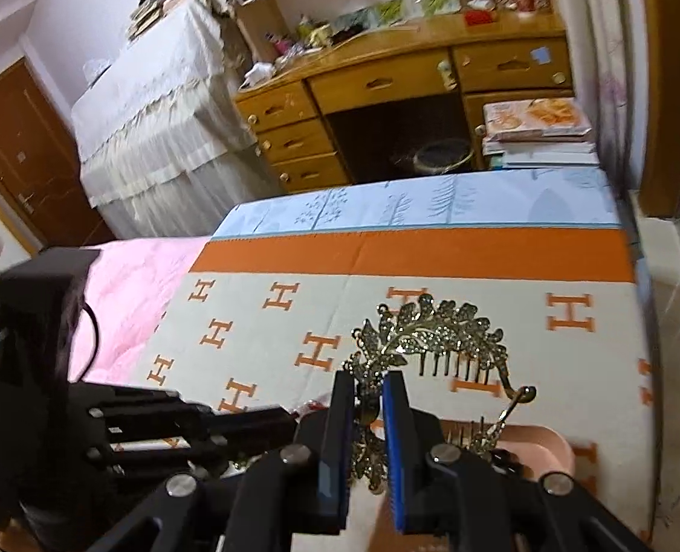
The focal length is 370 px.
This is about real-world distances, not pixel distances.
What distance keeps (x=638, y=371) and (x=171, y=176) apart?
1.81 m

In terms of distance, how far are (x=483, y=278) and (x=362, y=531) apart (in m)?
0.27

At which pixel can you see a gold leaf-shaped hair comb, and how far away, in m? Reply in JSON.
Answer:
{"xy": [426, 331], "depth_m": 0.142}

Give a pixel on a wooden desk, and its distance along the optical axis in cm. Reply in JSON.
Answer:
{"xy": [402, 80], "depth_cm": 99.7}

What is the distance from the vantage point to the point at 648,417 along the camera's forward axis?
0.20 meters

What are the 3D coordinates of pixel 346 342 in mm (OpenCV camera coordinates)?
(7, 71, 388)

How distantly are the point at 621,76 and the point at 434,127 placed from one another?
77.4cm

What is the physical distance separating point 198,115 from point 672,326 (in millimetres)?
1645

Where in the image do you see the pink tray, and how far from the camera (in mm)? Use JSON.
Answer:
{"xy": [541, 442], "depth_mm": 224}

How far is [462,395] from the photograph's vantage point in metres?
0.30

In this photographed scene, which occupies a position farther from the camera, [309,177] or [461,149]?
[309,177]

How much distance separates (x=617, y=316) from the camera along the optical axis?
27.1cm

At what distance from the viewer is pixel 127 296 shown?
3.190 feet

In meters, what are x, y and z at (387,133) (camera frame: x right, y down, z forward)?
(0.194, -0.601, 1.473)

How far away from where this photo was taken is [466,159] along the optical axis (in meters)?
1.24

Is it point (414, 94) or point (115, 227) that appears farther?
point (115, 227)

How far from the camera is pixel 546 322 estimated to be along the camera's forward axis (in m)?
0.30

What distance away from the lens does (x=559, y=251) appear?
1.138ft

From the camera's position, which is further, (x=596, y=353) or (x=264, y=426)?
(x=596, y=353)

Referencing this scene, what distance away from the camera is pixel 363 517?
0.26 metres
